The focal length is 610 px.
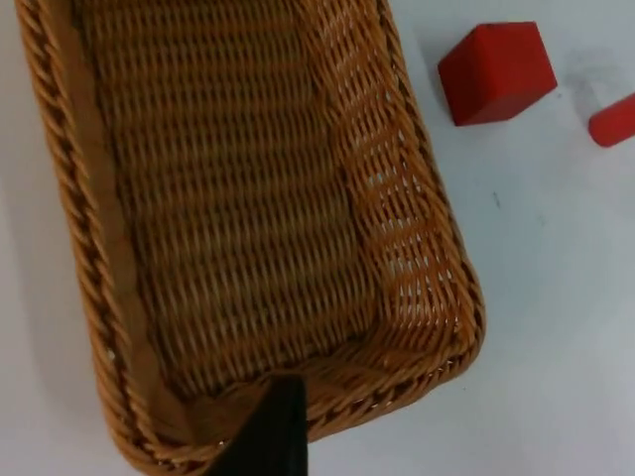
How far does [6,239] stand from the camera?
0.30 metres

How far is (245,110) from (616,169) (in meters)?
0.30

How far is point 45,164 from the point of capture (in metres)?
0.32

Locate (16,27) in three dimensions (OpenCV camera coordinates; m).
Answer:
(-0.163, -0.119, 0.329)

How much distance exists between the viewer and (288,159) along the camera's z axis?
35.0 cm

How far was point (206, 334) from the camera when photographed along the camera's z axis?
1.008 feet

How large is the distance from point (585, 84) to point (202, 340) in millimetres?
366

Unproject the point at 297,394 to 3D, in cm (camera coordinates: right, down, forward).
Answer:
(-0.5, 3.3, 13.8)

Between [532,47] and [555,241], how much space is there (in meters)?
0.13

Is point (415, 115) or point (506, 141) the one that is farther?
point (506, 141)

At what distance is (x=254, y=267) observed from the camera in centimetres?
32.6

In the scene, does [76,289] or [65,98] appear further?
[76,289]

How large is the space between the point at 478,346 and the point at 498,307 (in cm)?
10.5

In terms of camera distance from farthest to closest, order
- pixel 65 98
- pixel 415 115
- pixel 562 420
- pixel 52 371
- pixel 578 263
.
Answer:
1. pixel 578 263
2. pixel 562 420
3. pixel 415 115
4. pixel 52 371
5. pixel 65 98

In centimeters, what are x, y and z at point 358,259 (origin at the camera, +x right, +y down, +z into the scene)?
(2.2, 0.6, 35.1)

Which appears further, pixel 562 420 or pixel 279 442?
pixel 562 420

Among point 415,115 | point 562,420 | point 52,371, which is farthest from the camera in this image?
point 562,420

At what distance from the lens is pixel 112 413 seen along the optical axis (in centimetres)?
22.2

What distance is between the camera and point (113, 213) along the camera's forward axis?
11.16 inches

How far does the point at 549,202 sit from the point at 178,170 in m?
0.26

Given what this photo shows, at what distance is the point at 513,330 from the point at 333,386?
16.9cm

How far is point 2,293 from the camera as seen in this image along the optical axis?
0.954ft

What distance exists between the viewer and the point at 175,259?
31.0cm
